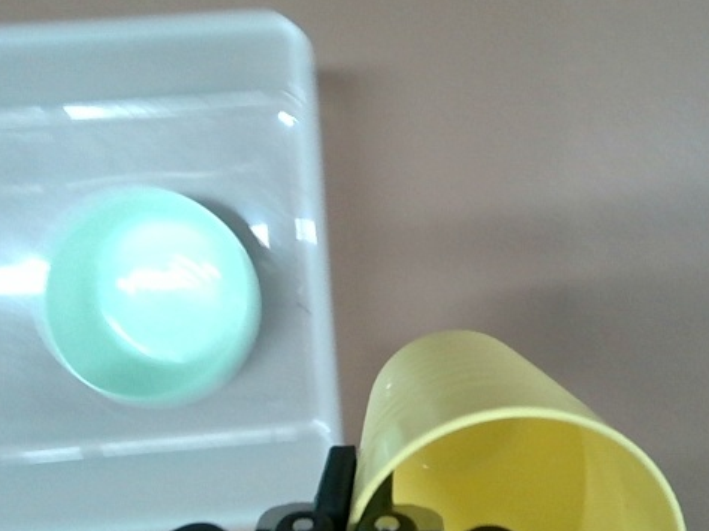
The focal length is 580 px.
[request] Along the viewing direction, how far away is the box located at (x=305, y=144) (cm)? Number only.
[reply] 35.2
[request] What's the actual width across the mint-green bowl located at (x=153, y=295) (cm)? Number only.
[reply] 13.0
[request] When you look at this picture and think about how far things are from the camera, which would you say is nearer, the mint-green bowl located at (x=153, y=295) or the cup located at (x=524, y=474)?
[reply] cup
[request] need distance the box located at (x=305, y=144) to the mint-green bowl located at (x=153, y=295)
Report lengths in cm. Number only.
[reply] 13.3
